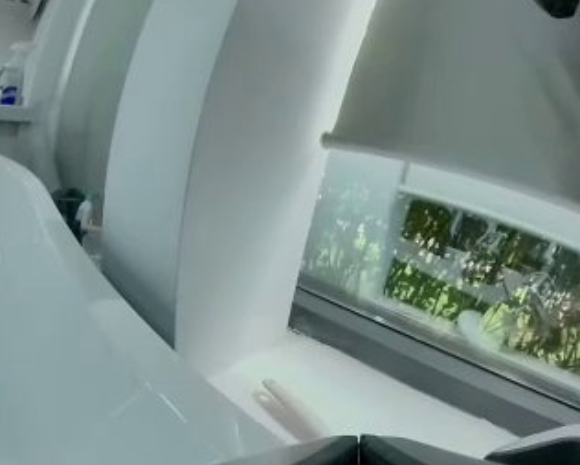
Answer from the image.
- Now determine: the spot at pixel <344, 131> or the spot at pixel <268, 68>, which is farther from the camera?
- the spot at pixel <344, 131>
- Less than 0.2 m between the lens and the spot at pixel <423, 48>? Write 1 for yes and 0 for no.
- 0
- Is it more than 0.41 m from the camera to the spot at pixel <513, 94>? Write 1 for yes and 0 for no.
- 0
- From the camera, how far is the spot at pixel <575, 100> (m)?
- 0.217 m
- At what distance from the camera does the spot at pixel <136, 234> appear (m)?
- 0.327 m
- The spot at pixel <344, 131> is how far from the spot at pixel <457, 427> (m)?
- 0.439 m
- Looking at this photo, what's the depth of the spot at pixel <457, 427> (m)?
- 0.270 m
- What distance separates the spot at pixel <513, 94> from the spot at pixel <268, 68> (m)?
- 0.274 m
